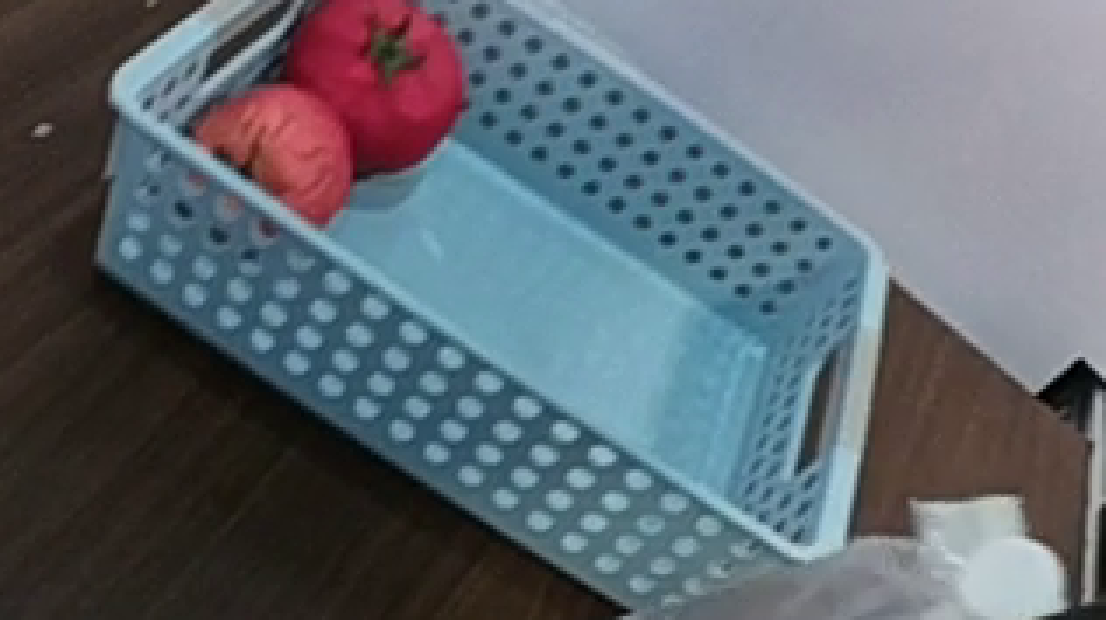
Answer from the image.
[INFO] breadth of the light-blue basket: 297 millimetres.
